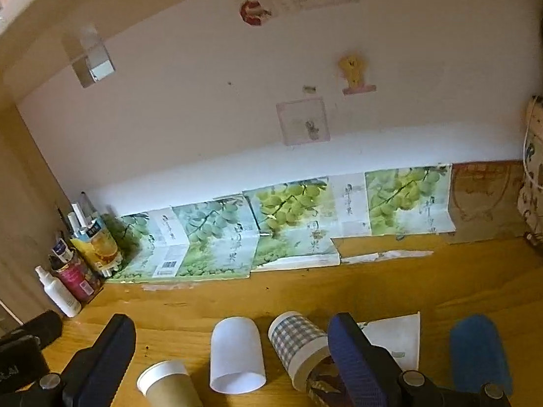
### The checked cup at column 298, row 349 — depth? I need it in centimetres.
30.3 centimetres.

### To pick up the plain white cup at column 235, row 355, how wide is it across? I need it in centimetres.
6.4 centimetres, roughly.

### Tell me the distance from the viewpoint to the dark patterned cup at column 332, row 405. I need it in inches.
Roughly 9.7 inches from the viewpoint.

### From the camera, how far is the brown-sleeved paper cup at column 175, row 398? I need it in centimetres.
Approximately 30.6 centimetres.

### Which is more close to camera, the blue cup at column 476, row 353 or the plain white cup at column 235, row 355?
Should be the blue cup.

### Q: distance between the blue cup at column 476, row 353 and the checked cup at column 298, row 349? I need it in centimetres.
Close to 19.5 centimetres.

